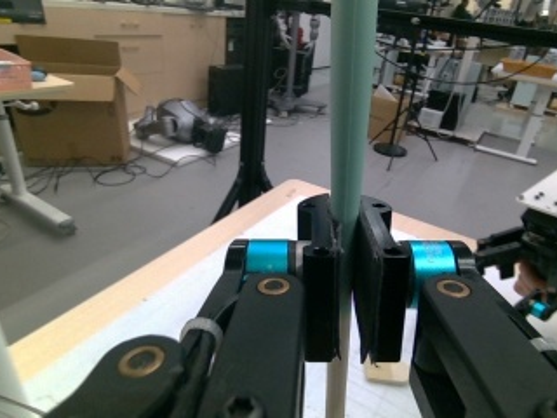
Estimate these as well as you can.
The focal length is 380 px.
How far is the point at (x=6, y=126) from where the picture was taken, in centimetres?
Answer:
167.4 cm.
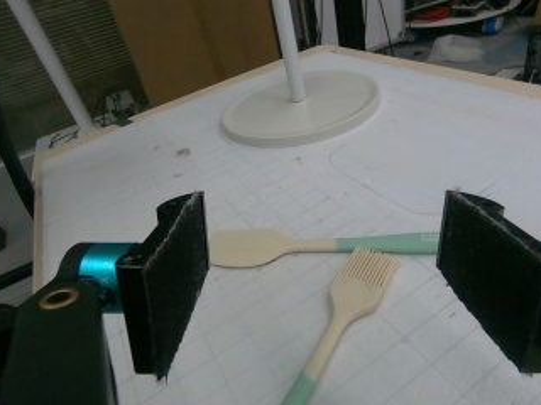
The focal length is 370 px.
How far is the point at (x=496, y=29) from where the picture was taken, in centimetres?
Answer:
230.7 cm.
